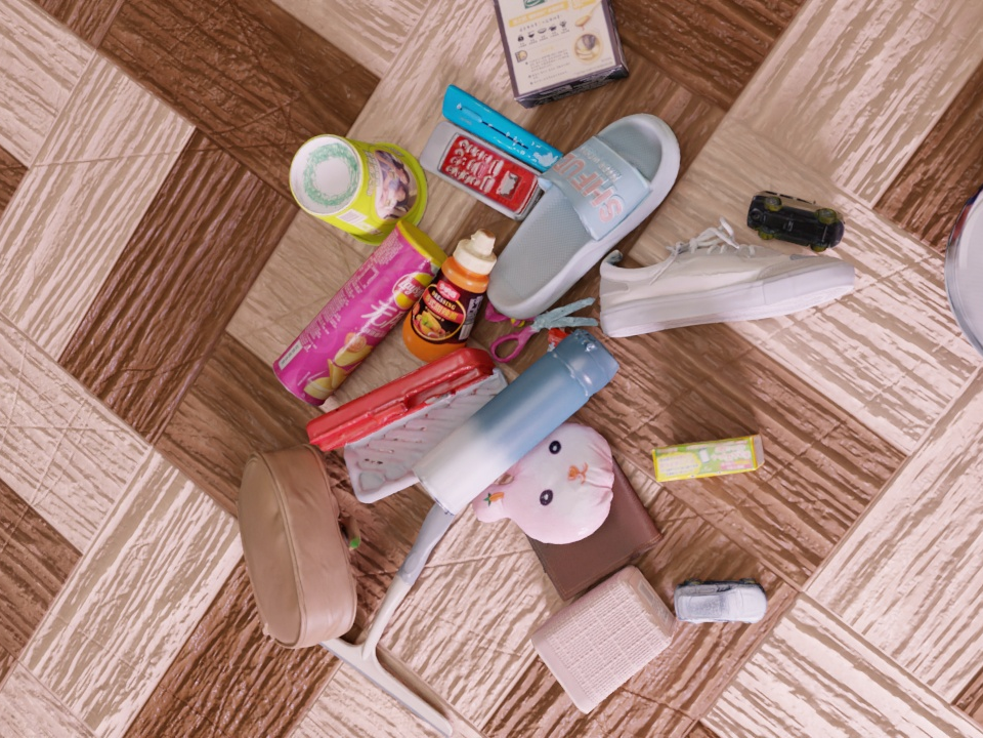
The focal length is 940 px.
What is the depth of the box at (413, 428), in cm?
96.3
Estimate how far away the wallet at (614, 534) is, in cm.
95.1
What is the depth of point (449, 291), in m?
0.913
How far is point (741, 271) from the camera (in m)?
0.844
